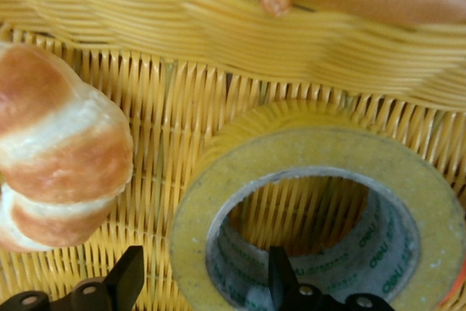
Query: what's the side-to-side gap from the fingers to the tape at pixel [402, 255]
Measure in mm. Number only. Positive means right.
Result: +85
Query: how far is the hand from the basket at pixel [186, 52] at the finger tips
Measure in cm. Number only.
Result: 11.4
